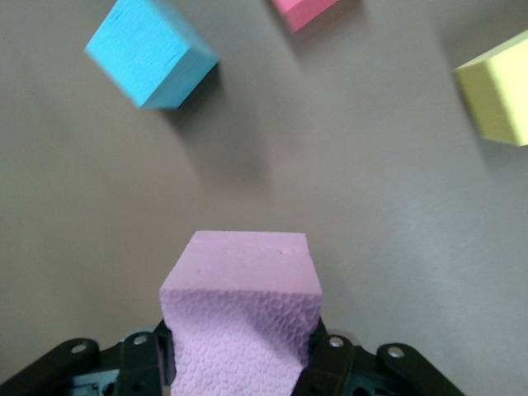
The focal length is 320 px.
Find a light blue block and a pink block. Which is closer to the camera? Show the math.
Light blue block: pixel (147, 49), depth ≈ 22.6 cm
Pink block: pixel (241, 297), depth ≈ 11.6 cm
Depths: 11.6 < 22.6
Closer to the camera: pink block
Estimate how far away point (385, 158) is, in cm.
27.3
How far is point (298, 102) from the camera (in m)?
0.275
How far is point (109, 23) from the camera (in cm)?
22.6
